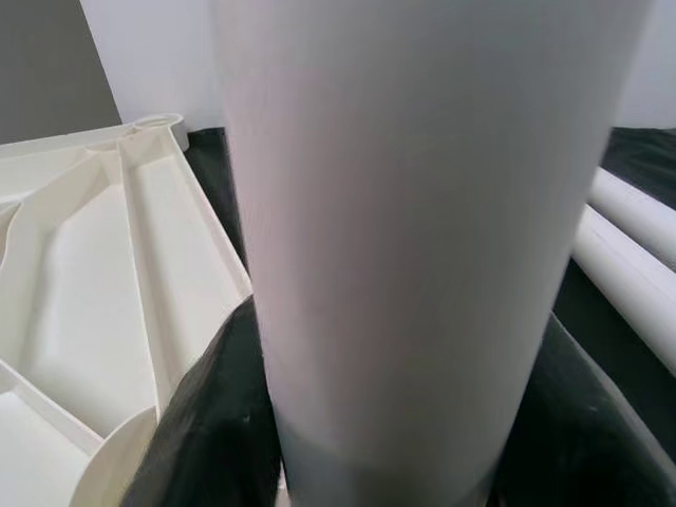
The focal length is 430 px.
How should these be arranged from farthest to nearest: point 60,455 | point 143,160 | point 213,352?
point 143,160 → point 60,455 → point 213,352

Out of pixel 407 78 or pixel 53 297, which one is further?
pixel 53 297

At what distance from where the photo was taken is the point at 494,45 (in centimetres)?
4.2

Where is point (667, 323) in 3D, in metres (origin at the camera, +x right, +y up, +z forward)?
(0.149, -0.034, 0.192)

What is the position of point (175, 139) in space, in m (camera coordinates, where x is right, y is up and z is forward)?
(-0.177, 0.119, 0.473)

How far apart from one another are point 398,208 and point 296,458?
0.040 m

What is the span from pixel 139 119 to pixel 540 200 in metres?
0.525

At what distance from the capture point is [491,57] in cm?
4.2

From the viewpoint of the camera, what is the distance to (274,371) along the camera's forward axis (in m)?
0.058

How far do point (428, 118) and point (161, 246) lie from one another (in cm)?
28.7

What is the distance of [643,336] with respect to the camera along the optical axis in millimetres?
202

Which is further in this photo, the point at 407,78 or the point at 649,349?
the point at 649,349

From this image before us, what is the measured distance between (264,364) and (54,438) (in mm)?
172

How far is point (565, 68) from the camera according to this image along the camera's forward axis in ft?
0.145

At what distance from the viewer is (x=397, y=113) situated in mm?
44

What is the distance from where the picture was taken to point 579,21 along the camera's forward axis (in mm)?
42

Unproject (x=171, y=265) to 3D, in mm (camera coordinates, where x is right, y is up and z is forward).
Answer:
(-107, -12, 280)

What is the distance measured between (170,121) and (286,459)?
1.596 ft

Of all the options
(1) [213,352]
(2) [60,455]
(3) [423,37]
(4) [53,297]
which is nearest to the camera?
(3) [423,37]

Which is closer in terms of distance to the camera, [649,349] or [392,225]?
[392,225]

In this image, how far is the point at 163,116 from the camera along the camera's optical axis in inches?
19.17

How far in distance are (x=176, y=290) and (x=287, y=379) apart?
219 mm

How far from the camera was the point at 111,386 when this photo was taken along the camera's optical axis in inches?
7.98
